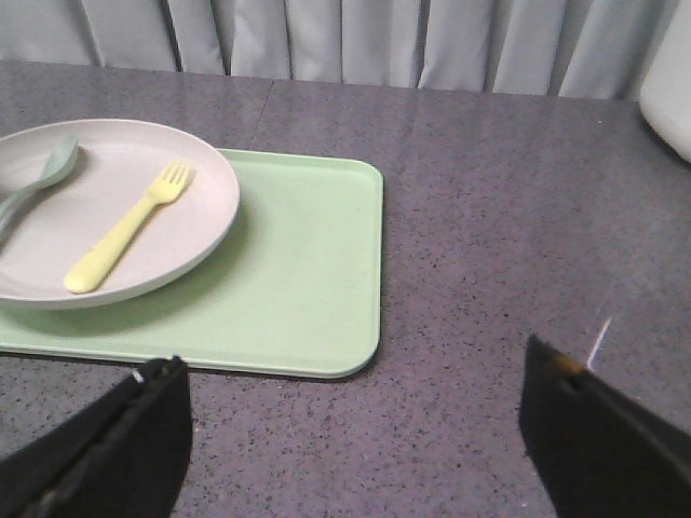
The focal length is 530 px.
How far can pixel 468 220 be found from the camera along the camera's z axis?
48.5cm

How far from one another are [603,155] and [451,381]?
0.373 metres

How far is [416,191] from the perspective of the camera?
0.519m

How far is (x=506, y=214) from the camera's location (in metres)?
0.497

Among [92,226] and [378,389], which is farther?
[92,226]

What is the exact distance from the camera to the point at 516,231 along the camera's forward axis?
0.477 m

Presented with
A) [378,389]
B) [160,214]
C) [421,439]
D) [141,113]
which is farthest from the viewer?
[141,113]

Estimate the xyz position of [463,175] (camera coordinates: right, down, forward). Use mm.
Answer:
(125, -73, 545)

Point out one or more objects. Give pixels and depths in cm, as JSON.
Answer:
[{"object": "tray", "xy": [303, 270], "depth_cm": 42.1}, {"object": "plate", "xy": [120, 205], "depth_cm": 47.6}, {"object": "fork", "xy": [126, 230], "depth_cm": 44.6}]

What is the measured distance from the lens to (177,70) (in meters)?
0.718

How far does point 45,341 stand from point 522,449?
310 millimetres

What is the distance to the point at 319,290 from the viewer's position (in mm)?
404

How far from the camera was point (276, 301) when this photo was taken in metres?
0.394

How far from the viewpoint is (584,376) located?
0.097 m

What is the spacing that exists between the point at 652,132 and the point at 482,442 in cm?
49.8

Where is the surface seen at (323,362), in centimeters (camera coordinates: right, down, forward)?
(-1.2, 7.7, 35.2)

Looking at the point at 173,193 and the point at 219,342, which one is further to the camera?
the point at 173,193
